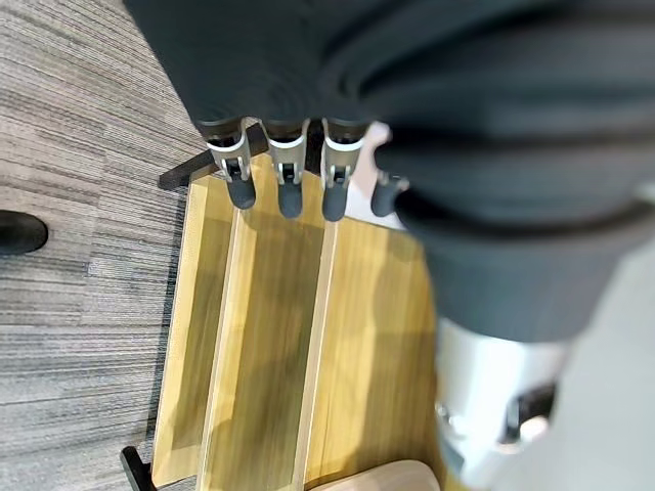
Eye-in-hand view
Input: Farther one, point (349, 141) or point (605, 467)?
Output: point (605, 467)
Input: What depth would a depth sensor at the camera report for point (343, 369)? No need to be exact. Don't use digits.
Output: thirty centimetres
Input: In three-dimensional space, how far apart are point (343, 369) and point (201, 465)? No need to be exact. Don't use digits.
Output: twenty-four centimetres
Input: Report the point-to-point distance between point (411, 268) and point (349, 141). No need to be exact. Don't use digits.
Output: twenty-six centimetres
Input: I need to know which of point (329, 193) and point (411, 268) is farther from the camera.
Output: point (411, 268)
